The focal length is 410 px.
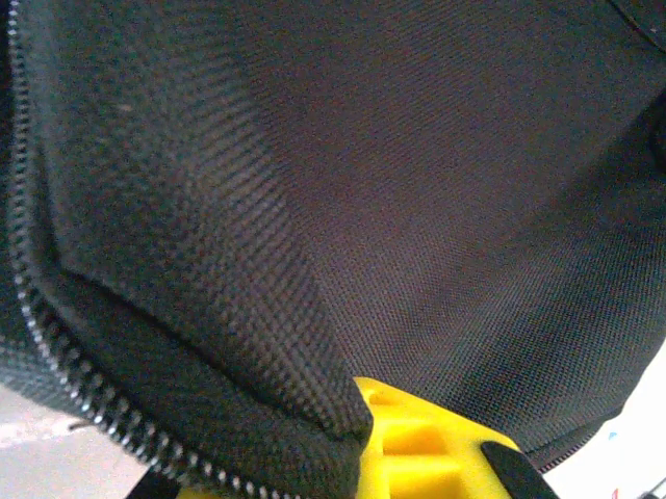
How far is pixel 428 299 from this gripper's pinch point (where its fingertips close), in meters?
0.066

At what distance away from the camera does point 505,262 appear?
0.552 ft

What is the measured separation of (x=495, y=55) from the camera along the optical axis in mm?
177

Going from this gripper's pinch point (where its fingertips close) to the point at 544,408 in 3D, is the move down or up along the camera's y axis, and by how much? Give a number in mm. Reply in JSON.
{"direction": "down", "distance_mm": 22}

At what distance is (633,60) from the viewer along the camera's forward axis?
0.726 ft

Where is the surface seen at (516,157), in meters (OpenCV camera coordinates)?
(0.081, -0.040, 0.180)

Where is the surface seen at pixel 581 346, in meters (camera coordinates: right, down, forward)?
(0.094, 0.038, 0.154)

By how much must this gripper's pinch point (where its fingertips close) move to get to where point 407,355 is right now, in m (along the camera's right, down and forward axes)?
(0.024, 0.002, 0.047)

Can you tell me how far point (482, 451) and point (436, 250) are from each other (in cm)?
9.8

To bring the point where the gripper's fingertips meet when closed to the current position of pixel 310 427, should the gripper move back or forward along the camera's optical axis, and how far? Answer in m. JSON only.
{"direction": "back", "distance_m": 0.031}

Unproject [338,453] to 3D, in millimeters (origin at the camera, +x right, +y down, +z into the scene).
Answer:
(1, 31, 61)

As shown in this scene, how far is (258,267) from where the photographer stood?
6.1cm

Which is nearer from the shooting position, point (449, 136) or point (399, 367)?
point (399, 367)

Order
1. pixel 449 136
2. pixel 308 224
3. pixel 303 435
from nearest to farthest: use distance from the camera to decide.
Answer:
pixel 303 435, pixel 308 224, pixel 449 136

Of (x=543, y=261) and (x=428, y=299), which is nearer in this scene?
(x=428, y=299)

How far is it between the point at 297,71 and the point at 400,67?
0.043m

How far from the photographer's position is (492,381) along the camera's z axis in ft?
0.476

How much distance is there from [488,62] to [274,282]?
6.27 inches

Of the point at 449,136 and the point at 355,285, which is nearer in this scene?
the point at 355,285

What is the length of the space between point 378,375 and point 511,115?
0.128 metres

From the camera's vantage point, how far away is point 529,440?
140 mm

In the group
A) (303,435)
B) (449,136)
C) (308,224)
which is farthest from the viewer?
(449,136)

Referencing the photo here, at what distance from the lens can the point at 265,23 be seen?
12.5 cm

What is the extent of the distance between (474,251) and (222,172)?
12.5 centimetres

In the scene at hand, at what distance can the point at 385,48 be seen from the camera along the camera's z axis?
0.488ft

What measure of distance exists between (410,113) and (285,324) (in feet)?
0.380

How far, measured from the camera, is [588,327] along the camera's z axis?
0.158 metres
